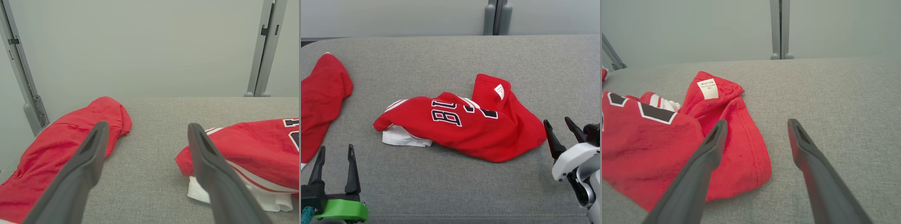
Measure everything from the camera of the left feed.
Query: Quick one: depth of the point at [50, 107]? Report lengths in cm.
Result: 96.0 cm.
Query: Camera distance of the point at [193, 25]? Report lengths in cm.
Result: 75.3 cm.
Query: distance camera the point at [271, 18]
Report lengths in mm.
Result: 727 mm.
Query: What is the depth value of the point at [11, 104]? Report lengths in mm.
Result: 723 mm.
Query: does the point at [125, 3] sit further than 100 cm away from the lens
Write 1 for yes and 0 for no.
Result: 0
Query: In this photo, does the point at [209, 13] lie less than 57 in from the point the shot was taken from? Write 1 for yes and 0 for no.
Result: 1
